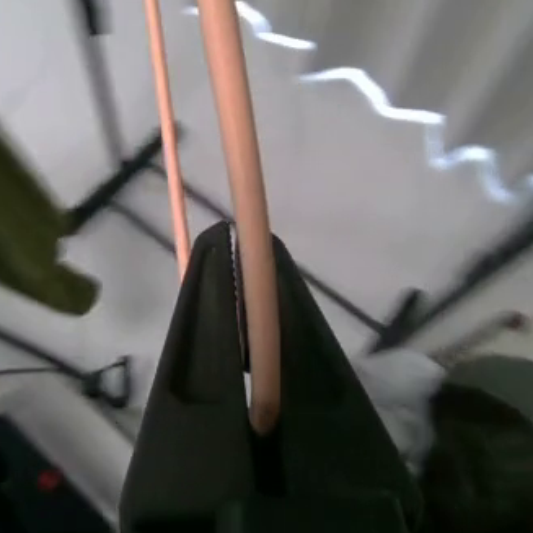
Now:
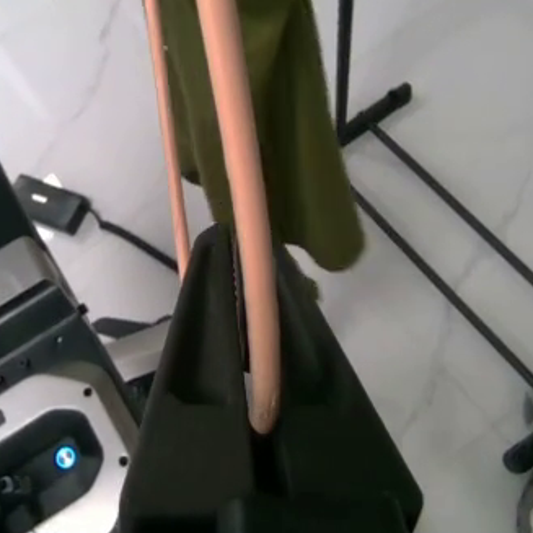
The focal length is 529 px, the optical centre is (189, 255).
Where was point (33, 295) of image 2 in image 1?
out of view
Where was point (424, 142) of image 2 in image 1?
[196, 171]
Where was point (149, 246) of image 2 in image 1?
out of view
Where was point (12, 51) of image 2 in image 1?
out of view
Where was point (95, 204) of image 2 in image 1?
out of view
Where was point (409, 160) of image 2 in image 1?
[186, 188]
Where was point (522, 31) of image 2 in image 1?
[259, 70]
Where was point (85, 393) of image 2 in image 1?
out of view
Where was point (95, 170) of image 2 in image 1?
out of view
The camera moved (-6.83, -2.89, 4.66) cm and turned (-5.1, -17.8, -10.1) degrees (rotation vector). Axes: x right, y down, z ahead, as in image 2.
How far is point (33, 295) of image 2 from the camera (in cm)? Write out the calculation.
Match in image 1: out of view, so can't triangulate
Depth by eye ≈ 44.5 cm
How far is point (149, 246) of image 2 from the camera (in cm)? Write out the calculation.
Match in image 1: out of view, so can't triangulate
Depth by eye ≈ 123.8 cm
